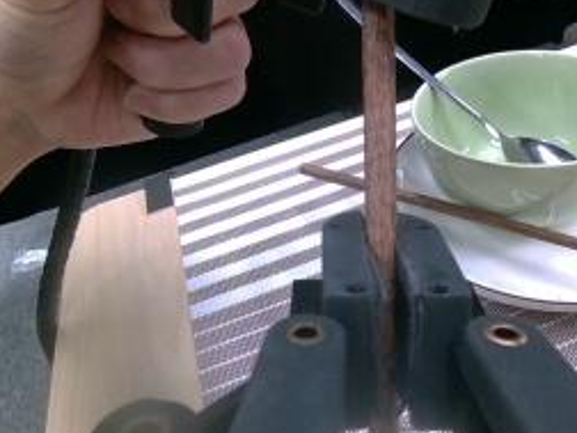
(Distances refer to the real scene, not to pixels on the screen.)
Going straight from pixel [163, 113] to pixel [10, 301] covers 55 inches.
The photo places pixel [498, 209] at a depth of 10 inches.
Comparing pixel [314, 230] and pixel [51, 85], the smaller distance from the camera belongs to pixel [51, 85].
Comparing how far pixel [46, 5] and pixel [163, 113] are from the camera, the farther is pixel [163, 113].
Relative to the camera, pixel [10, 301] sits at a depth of 54 inches.
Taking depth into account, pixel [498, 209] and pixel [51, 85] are 8 inches apart.
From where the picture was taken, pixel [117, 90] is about 8 inches away.
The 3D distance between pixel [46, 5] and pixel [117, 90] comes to 2 inches.
